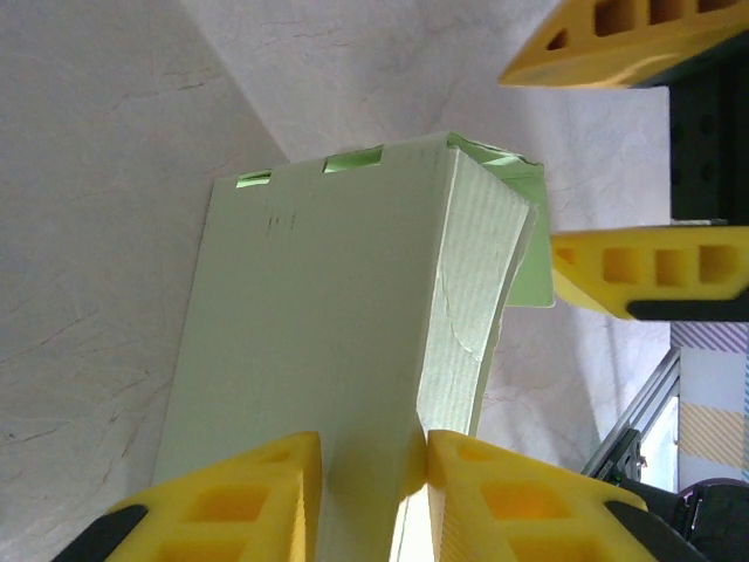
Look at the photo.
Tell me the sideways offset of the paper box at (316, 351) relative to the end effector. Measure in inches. 0.5 inches to the left, roughly.
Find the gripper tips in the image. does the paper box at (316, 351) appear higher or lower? In the image, the paper box at (316, 351) appears higher than the gripper tips.
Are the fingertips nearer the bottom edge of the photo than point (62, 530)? No.
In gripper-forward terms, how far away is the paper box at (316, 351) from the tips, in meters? 0.018 meters forward.
